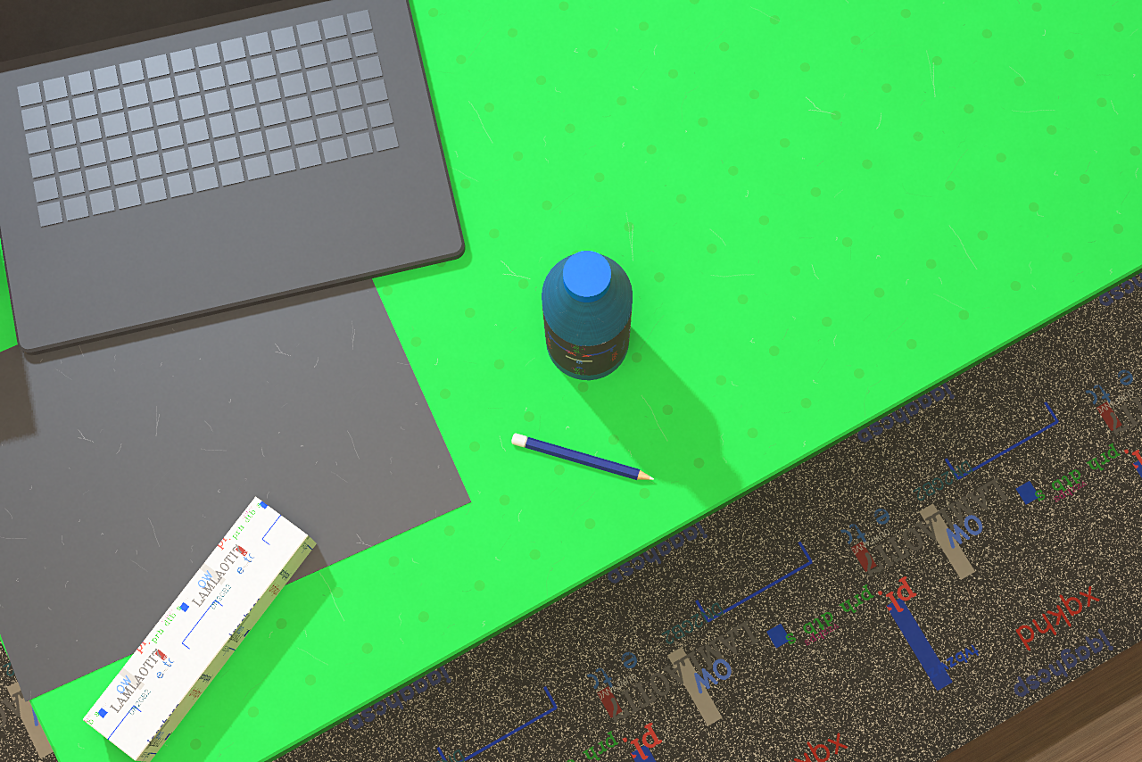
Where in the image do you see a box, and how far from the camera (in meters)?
[200, 632], 1.145 meters

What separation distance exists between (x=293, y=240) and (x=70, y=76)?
211mm

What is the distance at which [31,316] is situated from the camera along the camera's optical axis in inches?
48.28

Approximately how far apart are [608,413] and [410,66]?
29.6cm

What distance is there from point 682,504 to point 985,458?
924mm

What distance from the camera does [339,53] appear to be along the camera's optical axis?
1.270m

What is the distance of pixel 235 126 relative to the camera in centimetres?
125.9

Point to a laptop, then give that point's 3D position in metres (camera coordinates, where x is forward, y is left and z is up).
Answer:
(210, 159), at (1.252, 0.262, 0.161)

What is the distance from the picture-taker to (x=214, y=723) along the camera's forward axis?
1171 millimetres

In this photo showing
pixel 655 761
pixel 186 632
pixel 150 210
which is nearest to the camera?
pixel 186 632

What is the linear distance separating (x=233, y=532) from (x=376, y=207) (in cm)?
25.6

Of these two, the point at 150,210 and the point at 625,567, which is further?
the point at 625,567

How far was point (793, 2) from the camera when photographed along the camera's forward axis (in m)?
1.291

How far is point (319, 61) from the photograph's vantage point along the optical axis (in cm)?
126.9

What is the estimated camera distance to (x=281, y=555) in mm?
1156

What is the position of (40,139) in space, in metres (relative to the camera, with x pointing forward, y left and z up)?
(1.257, 0.386, 0.176)

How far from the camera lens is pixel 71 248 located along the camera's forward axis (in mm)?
1238

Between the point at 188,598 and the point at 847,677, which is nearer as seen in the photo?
the point at 188,598

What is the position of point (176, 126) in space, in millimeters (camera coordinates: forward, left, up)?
(1258, 288, 186)
